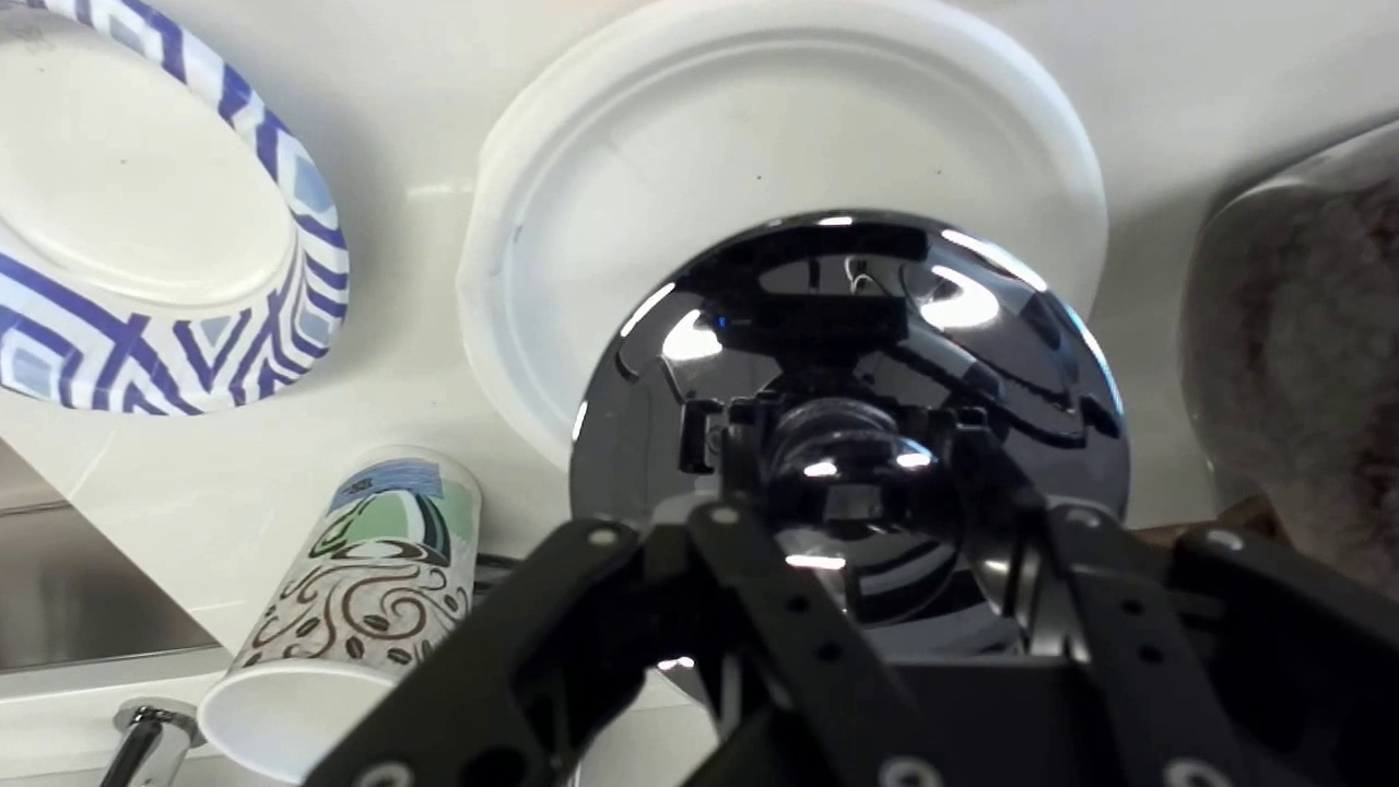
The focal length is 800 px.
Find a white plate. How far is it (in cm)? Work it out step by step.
Position in the image: (736, 113)
Opposite edges: (458, 279), (1066, 98)
Apparent size = sqrt((1066 - 458)**2 + (279 - 98)**2) = 634 px
Physical size ~ 19.7 cm
Distance = focal length * physical size / apparent size = 800 * 19.7 / 634 = 24.9 cm
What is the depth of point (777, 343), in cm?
18.4
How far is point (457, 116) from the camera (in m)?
0.254
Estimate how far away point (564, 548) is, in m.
0.115
